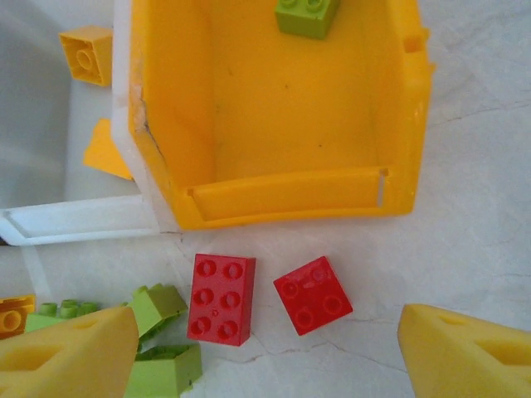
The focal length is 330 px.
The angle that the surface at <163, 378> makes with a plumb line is 88°.
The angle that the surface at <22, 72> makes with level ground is 90°.
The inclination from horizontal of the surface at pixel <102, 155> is 2°.
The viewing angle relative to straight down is 17°.
